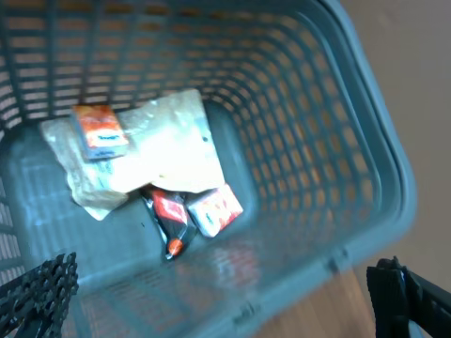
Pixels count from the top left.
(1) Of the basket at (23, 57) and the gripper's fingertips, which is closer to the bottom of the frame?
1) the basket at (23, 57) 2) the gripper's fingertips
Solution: 2)
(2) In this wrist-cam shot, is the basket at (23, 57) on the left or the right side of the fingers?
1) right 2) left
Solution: 2)
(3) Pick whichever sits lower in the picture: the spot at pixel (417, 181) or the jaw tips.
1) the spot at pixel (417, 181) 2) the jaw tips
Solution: 2)
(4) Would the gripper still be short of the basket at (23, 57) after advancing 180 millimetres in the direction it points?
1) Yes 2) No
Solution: 1)
